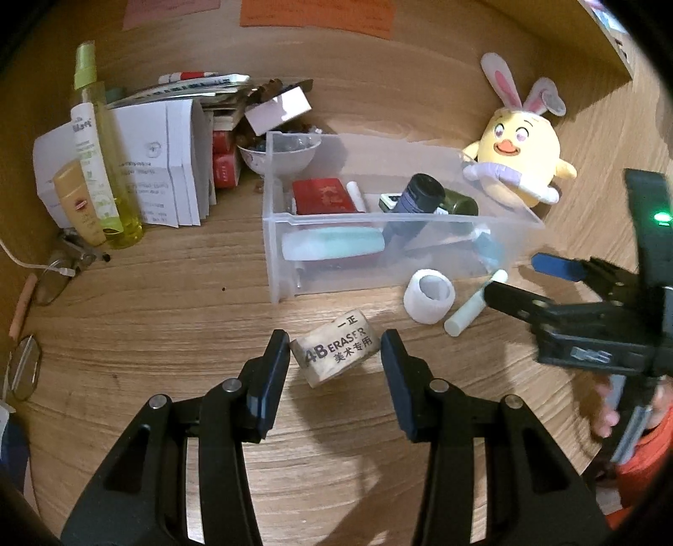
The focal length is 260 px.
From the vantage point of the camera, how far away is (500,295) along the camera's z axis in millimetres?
141

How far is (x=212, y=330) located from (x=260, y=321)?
3.5 centimetres

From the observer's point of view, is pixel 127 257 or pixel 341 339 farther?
pixel 127 257

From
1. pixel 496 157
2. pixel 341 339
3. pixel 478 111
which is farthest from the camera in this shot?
pixel 478 111

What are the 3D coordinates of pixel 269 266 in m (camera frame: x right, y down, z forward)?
(-0.041, -0.002, 0.155)

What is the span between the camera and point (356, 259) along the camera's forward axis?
0.570 feet

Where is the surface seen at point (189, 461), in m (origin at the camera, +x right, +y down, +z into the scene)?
(-0.084, 0.110, 0.099)

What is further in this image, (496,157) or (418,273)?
(496,157)

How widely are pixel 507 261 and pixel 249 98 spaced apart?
0.35m

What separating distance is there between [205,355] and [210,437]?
114 mm

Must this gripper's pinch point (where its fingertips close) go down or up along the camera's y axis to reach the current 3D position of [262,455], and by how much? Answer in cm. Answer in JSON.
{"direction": "down", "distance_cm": 6.8}

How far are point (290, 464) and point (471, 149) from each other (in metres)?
0.51

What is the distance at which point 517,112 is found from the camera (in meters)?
0.27

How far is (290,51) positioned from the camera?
24.5 cm

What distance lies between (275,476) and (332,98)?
41.4 centimetres

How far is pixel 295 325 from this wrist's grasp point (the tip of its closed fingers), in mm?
54

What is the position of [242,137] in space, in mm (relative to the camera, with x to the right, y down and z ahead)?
(-110, -156, 260)

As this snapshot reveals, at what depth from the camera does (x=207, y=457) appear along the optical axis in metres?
0.04

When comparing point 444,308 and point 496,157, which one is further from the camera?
point 496,157

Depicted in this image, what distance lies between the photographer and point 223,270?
0.20 metres

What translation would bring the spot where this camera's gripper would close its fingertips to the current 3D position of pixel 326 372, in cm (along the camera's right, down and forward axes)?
(-0.4, 1.1, -2.0)

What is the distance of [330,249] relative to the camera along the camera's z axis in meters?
0.16

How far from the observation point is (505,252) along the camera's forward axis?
210 mm

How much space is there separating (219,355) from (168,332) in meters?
0.05

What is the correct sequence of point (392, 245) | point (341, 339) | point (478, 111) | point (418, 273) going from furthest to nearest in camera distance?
point (478, 111), point (418, 273), point (392, 245), point (341, 339)

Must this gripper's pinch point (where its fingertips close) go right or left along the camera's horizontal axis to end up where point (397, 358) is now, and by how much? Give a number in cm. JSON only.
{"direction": "right", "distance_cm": 2.3}

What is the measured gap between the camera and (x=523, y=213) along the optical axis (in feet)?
0.71
